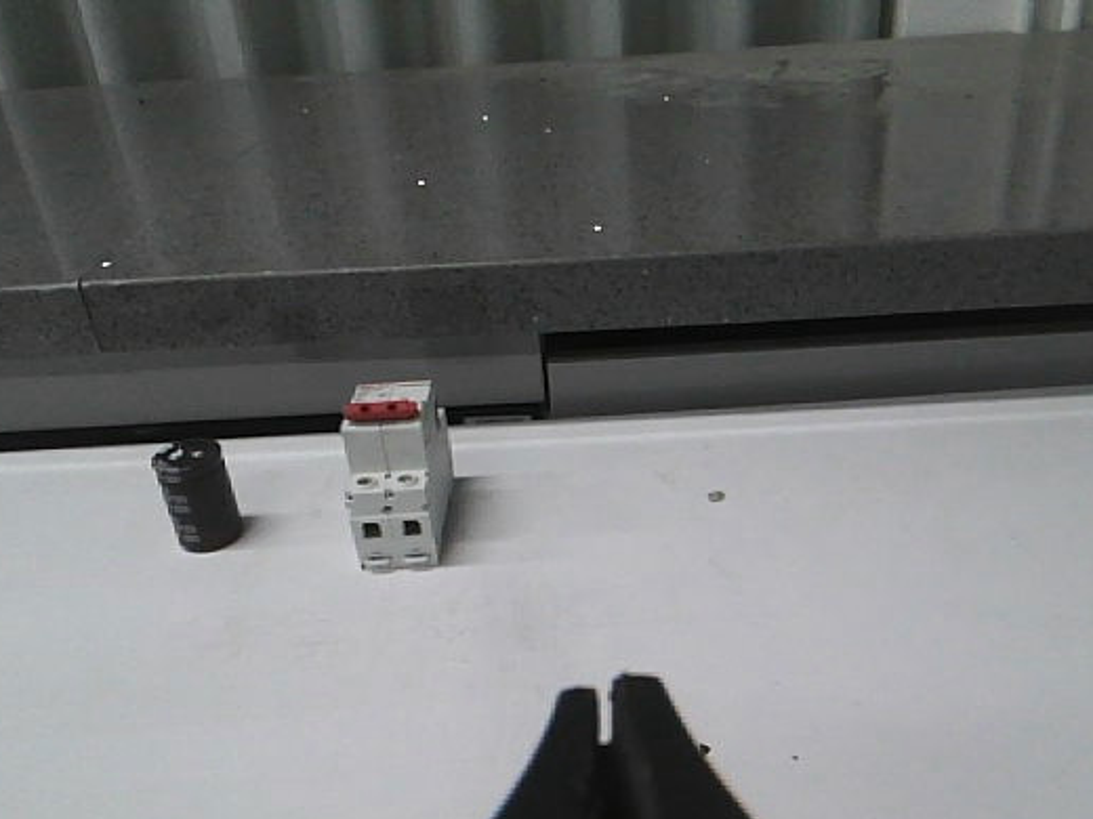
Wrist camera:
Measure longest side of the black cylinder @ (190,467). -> Lengthwise, the black cylinder @ (190,467) comes in at around 0.051m.
